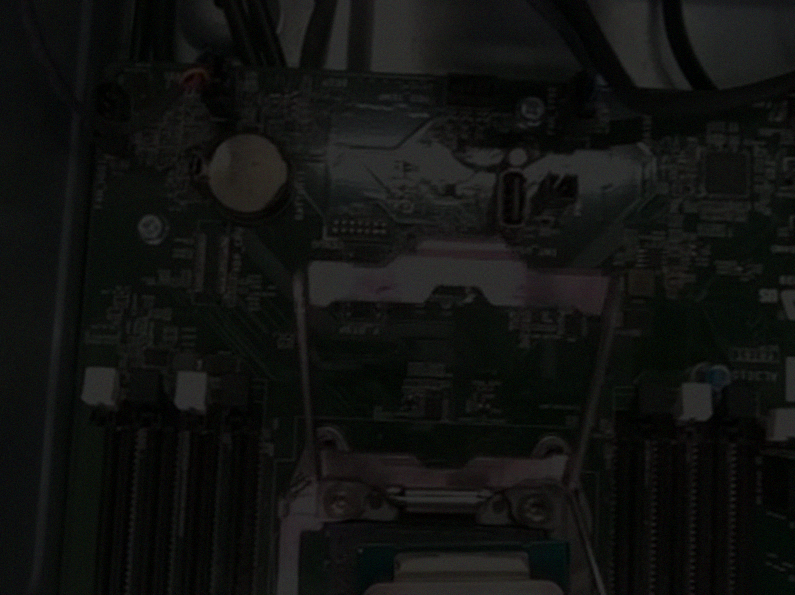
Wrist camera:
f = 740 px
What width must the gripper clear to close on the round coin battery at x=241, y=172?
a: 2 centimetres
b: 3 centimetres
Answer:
a
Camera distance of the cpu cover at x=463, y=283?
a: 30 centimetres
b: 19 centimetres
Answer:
b
